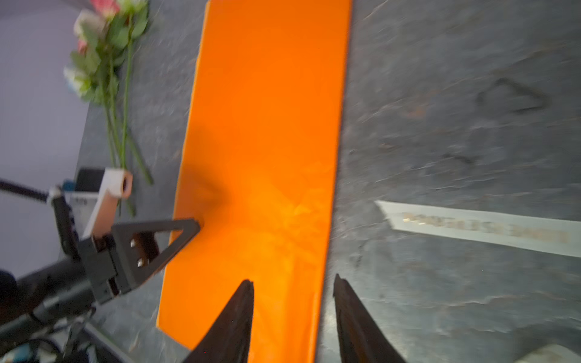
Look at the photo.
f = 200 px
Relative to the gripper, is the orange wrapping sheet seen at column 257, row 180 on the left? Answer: yes
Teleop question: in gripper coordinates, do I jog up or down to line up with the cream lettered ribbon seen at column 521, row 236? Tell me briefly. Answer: Go down.
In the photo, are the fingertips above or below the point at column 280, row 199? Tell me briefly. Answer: In the photo, the fingertips are below the point at column 280, row 199.
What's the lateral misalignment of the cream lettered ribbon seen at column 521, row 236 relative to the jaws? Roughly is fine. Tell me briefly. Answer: Estimate: 19 centimeters right.
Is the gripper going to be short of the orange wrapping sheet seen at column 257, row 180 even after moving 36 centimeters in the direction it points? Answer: no
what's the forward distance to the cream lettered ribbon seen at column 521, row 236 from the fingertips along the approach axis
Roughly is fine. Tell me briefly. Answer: 7 centimeters ahead.
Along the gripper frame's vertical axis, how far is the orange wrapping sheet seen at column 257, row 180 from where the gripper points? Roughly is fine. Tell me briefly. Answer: Move 5 centimeters down.
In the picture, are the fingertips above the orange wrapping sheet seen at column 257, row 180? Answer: No.
